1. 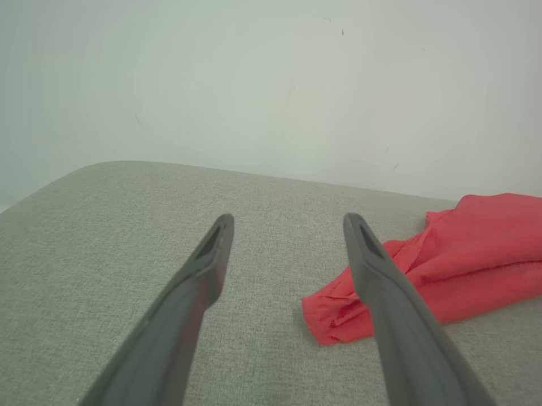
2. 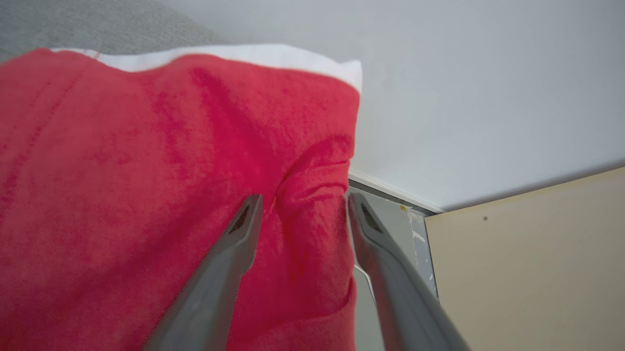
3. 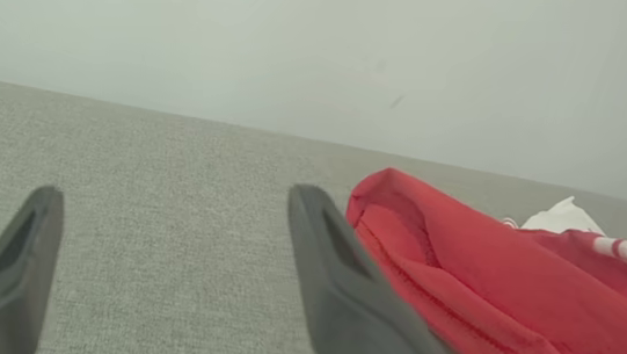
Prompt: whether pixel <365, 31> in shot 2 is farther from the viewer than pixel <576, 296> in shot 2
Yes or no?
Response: no

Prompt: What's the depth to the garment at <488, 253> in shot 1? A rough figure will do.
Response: 23 cm from the camera.

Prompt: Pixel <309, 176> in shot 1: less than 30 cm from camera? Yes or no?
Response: no

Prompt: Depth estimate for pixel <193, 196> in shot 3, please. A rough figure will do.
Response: That's 33 cm.

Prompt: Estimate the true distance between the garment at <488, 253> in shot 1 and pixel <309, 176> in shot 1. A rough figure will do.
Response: It's about 42 cm.

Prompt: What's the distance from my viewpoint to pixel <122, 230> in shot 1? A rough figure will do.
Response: Estimated at 29 cm.

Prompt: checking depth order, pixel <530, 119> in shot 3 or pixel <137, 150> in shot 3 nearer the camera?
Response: Pixel <137, 150> in shot 3, I think.

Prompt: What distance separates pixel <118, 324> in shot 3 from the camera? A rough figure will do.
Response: The depth is 23 cm.

